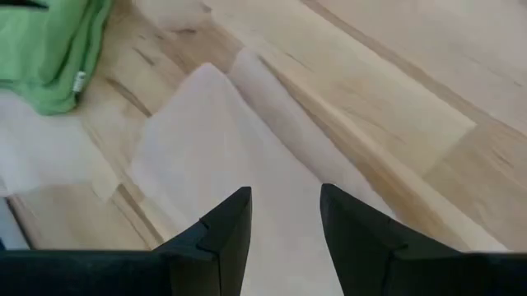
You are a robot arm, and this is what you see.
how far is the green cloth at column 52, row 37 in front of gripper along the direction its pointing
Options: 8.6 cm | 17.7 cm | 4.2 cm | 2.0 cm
17.7 cm
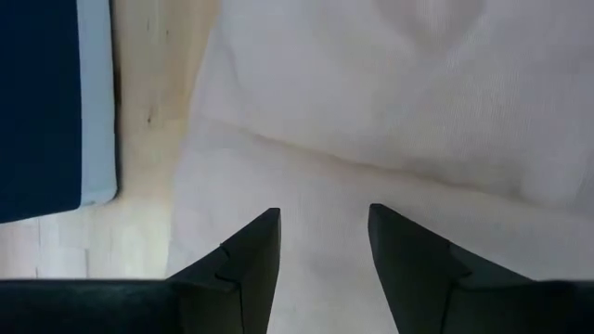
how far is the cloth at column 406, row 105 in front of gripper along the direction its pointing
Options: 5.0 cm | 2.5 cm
2.5 cm
